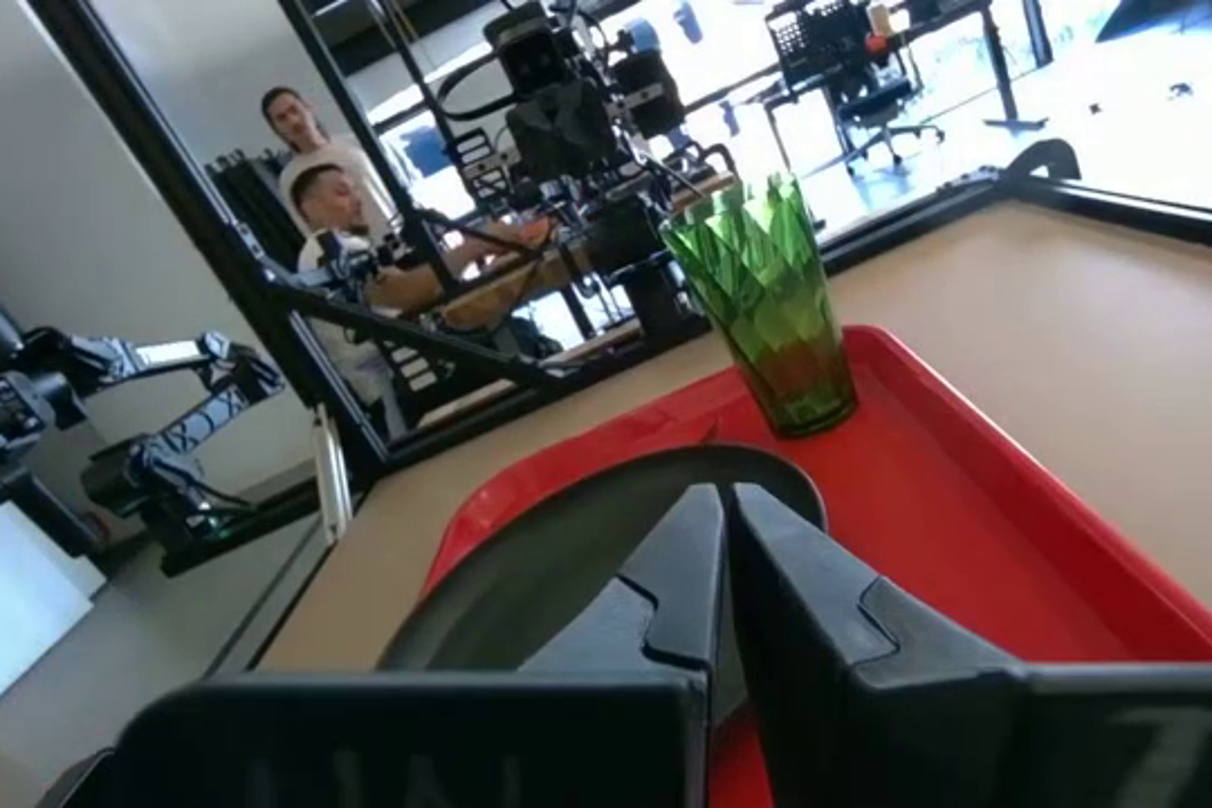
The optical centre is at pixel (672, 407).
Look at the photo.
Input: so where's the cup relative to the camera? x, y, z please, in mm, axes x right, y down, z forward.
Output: (42, -100, 438)
